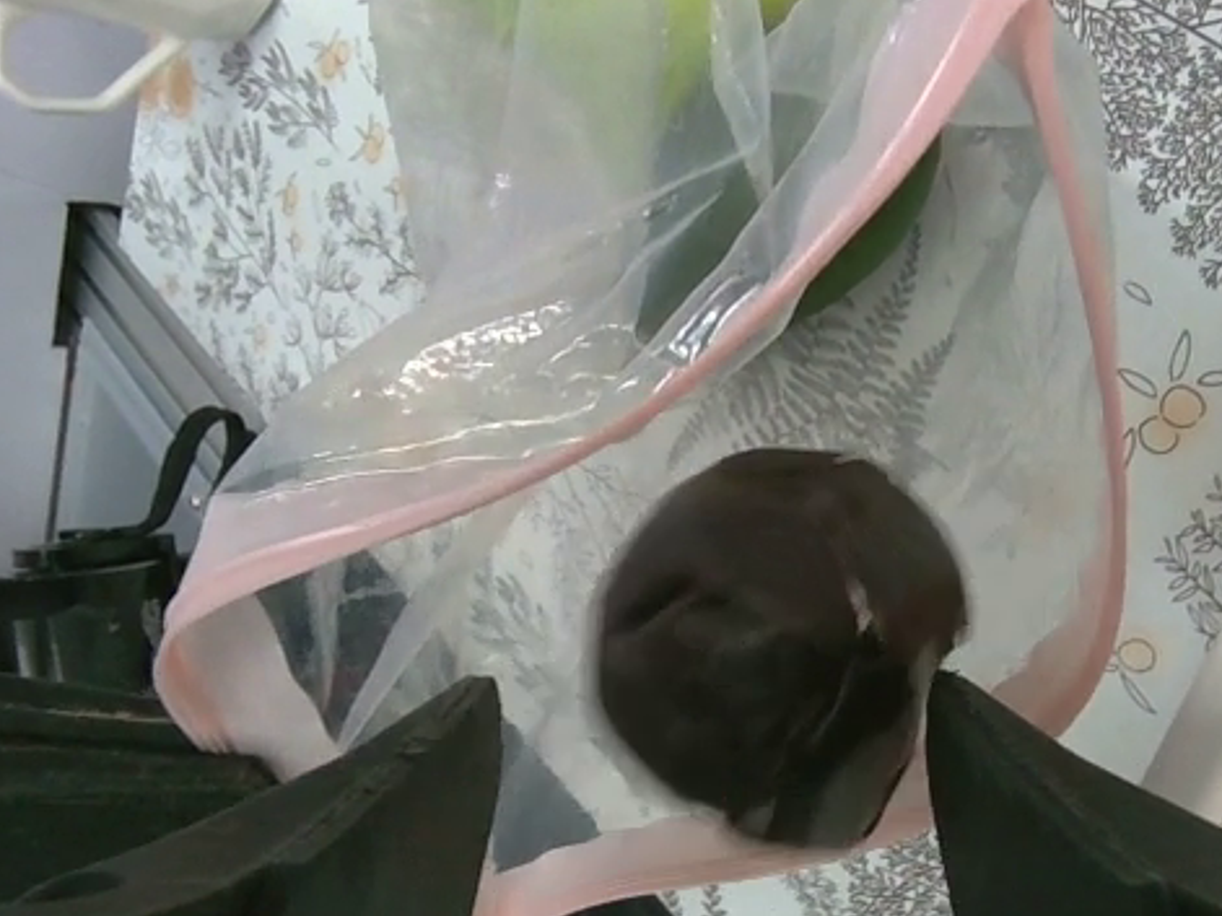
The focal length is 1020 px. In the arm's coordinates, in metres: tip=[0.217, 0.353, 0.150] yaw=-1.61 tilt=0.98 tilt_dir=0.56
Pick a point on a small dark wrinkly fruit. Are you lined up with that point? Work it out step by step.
Small dark wrinkly fruit: pixel (782, 621)
Going straight down, the gripper lands at: (712, 700)
Gap right in the picture ≈ 0.013 m
Gap up in the picture ≈ 0.014 m
Picture right, in the arm's axes = (cos(yaw), sin(yaw)) = (cos(-1.61), sin(-1.61)) = (-0.039, -0.999)
Picture up, in the arm's axes = (-sin(yaw), cos(yaw)) = (0.999, -0.039)
Move = gap right * picture right + gap up * picture up = 0.013 * (-0.039, -0.999) + 0.014 * (0.999, -0.039) = (0.013, -0.014) m
Target = tip + move = (0.217, 0.353) + (0.013, -0.014) = (0.230, 0.339) m
Distance to move = sqrt(0.013^2 + (-0.014)^2) = 0.019 m
Lined up (within 0.02 m)? 0.019 < 0.02, so yes
